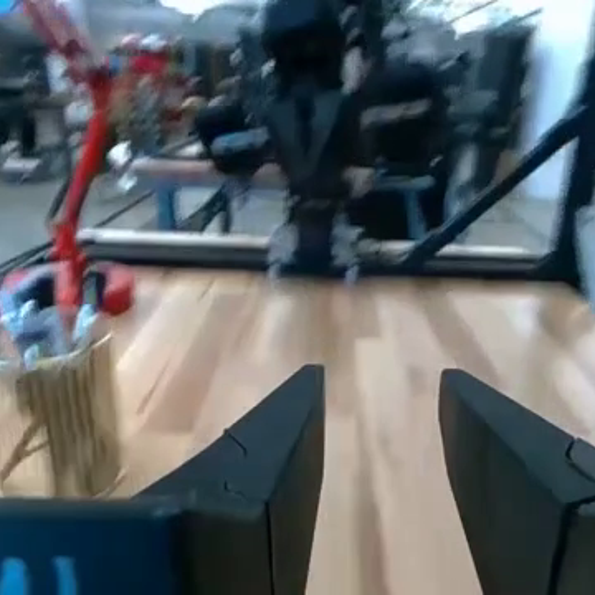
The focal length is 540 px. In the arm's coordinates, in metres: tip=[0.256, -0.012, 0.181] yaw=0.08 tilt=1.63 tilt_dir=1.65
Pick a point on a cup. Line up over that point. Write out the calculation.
Cup: pixel (52, 405)
Where the gripper would land: below the picture
Offset right in the picture ≈ -0.169 m
Offset up in the picture ≈ 0.167 m
Picture right, in the arm's axes = (cos(yaw), sin(yaw)) = (cos(0.08), sin(0.08)) = (0.997, 0.080)
Picture up, in the arm's axes = (-sin(yaw), cos(yaw)) = (-0.080, 0.997)
Move = offset right × picture right + offset up × picture up = -0.169 × (0.997, 0.080) + 0.167 × (-0.080, 0.997) = (-0.182, 0.153) m
New position = tip + move = (0.256, -0.012) + (-0.182, 0.153) = (0.074, 0.141) m
Length of the move = √((-0.182)² + 0.153²) = 0.238 m
Already lined up (within 0.02 m)? 0.238 ≥ 0.02, so no
